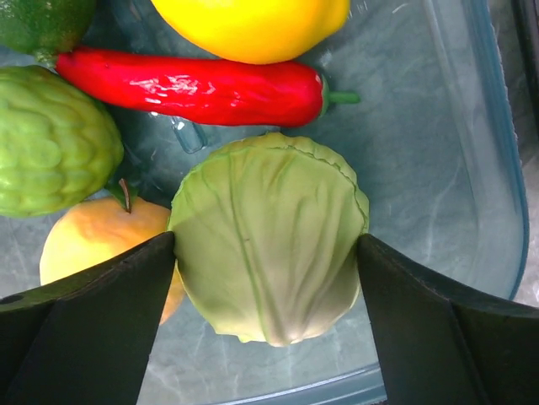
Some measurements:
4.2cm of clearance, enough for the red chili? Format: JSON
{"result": true}
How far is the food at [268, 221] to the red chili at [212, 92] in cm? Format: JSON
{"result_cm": 6.6}
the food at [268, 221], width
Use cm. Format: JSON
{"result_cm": 7.9}
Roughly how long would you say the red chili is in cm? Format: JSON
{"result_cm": 14.3}
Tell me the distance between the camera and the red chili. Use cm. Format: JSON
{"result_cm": 14.9}
